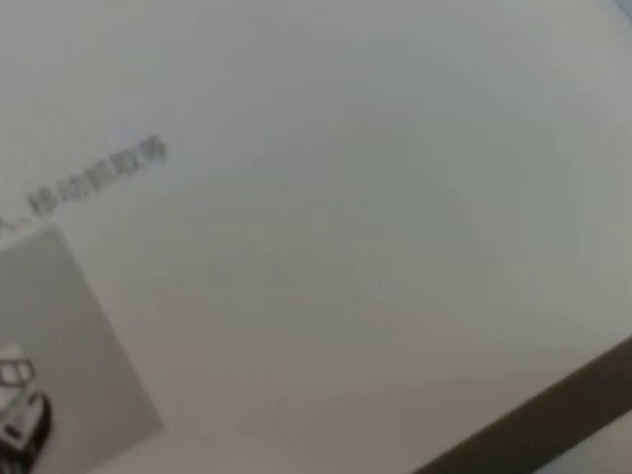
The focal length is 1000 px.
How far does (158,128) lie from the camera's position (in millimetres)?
145

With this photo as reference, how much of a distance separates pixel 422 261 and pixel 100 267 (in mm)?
45

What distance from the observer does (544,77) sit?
0.153 metres

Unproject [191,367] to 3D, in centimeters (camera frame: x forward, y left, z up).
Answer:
(13.9, 1.7, -1.8)

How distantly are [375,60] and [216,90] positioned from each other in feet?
0.079

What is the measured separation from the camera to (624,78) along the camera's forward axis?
15.6 centimetres

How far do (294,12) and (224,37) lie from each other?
0.44 inches

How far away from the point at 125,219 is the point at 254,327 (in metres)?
0.024

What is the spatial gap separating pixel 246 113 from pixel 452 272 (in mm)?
38

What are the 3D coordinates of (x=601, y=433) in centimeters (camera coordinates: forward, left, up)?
(14.0, -4.1, -2.8)

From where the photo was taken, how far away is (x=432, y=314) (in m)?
0.141

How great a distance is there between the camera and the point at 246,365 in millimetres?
139

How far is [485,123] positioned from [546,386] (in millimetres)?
40

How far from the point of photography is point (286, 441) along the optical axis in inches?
5.42

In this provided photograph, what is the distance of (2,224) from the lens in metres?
0.142

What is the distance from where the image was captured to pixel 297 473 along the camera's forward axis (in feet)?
0.449

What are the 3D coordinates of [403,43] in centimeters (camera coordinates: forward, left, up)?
(15.1, -1.3, 2.9)

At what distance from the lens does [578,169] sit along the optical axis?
0.490ft
